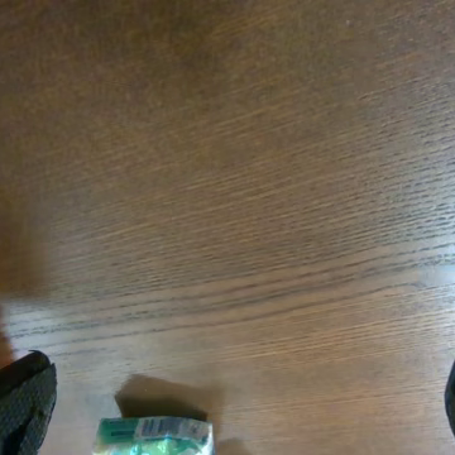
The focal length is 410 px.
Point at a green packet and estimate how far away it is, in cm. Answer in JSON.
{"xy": [149, 435], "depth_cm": 25.3}
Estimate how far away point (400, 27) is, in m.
0.149
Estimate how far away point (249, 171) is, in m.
0.182
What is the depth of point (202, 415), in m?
0.265
